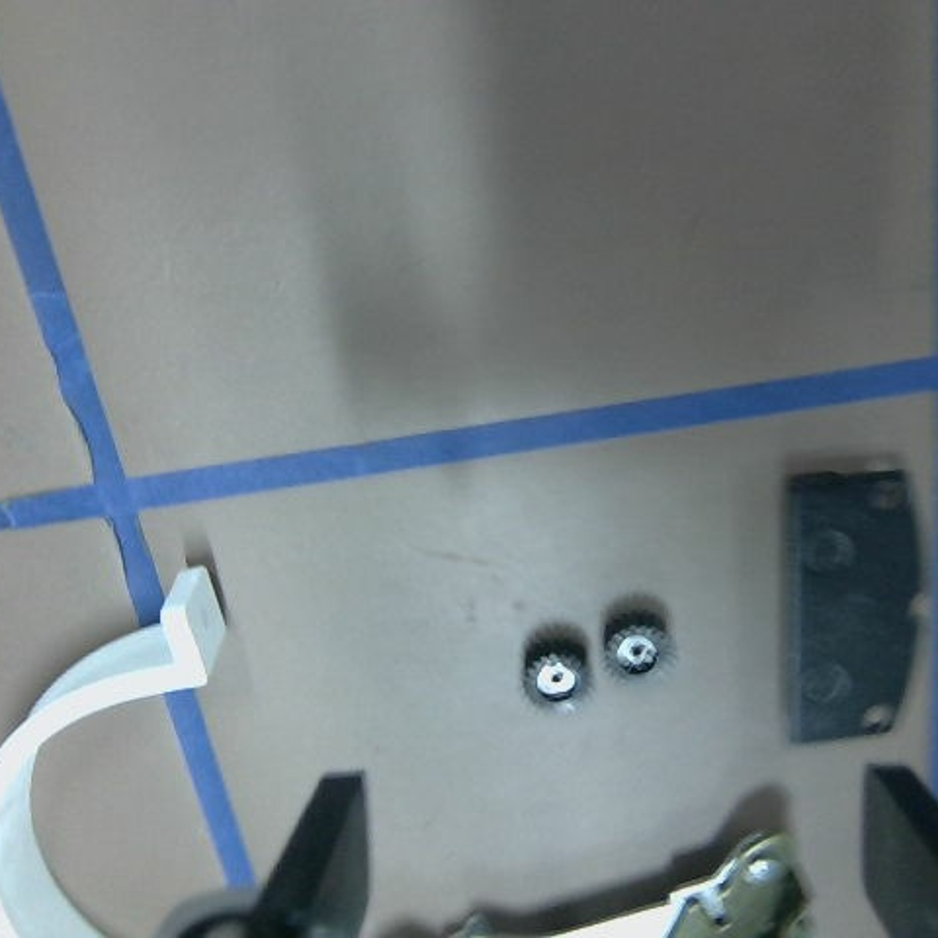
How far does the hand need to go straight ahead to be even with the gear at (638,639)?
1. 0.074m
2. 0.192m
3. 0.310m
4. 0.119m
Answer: 4. 0.119m
